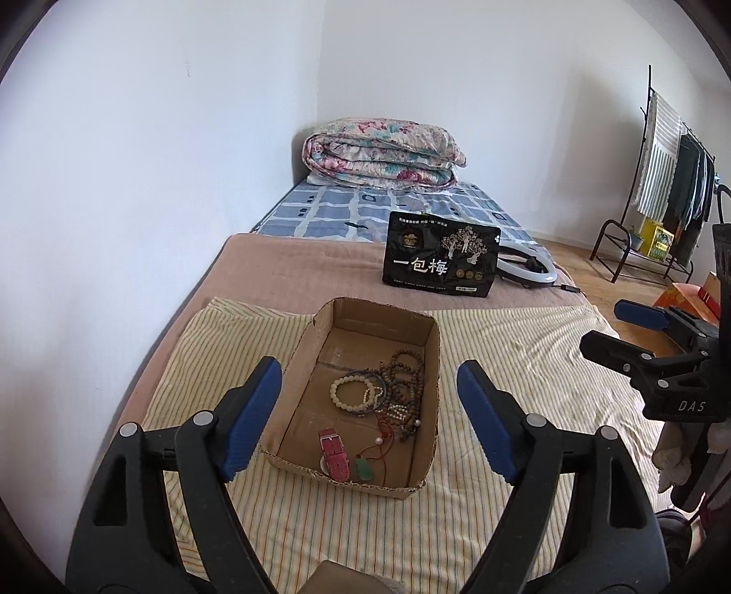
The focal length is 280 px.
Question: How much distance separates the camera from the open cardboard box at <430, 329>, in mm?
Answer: ~412 millimetres

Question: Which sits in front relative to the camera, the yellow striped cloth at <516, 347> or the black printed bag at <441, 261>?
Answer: The yellow striped cloth

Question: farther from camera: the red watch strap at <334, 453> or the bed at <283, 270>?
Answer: The bed

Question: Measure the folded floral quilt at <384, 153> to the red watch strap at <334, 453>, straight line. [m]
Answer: ~1.187 metres

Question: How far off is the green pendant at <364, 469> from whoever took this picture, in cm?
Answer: ~26.6 centimetres

